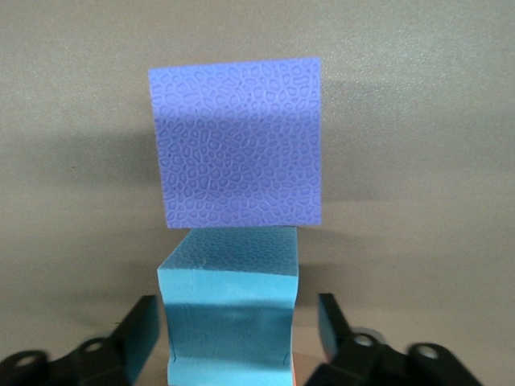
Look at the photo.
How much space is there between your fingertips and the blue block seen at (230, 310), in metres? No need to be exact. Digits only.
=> 0.05
